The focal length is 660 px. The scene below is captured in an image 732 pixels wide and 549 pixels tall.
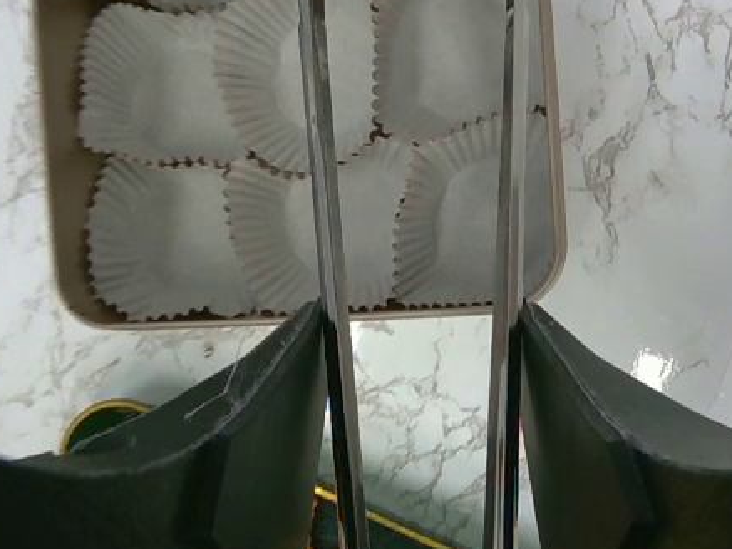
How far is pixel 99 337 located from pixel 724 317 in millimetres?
270

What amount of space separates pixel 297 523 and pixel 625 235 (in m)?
0.18

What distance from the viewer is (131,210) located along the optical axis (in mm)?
282

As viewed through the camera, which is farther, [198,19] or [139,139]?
[139,139]

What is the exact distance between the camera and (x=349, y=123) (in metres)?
0.25

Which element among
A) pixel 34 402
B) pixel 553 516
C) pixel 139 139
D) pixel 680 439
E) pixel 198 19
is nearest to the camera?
pixel 680 439

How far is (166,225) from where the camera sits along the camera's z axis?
0.29 m

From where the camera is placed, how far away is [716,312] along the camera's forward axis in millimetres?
240

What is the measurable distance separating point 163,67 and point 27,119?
7.5 centimetres

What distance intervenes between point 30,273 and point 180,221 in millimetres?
86

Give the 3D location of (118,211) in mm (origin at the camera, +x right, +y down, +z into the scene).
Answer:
(-101, -26, 277)

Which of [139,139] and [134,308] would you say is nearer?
[134,308]

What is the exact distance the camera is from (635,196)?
244 millimetres

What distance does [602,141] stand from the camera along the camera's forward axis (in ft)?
0.80

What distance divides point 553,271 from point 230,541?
15.1 cm

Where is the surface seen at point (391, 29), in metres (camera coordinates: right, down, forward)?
(0.009, -0.091, 0.237)

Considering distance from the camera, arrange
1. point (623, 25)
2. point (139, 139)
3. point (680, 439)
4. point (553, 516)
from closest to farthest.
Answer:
point (680, 439) → point (553, 516) → point (623, 25) → point (139, 139)

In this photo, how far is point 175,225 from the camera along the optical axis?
29.3 cm

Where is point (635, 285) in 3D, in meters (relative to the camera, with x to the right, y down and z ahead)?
(0.105, 0.004, 0.247)

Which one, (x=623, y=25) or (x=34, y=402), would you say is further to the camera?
(x=34, y=402)

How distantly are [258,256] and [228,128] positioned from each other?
0.06 m

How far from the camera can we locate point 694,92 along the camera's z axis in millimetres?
234

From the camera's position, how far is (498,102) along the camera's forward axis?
240 millimetres
